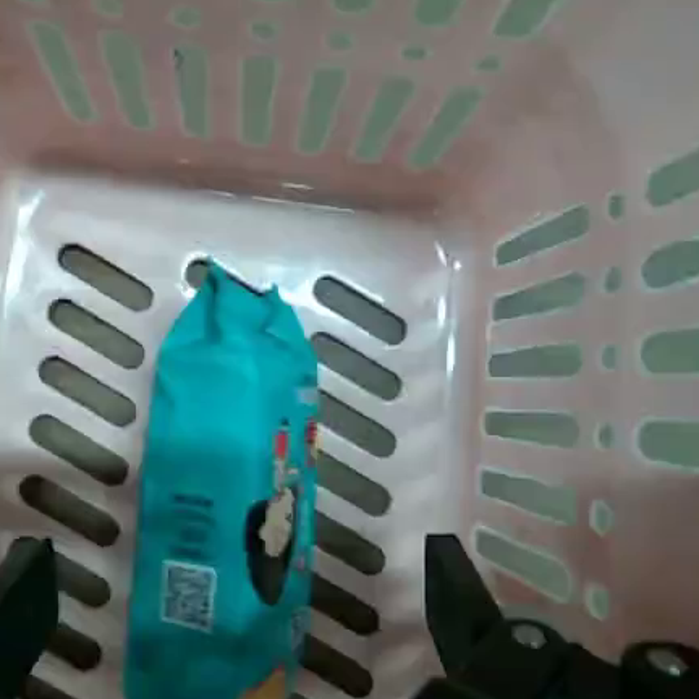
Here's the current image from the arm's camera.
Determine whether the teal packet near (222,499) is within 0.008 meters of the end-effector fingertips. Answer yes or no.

no

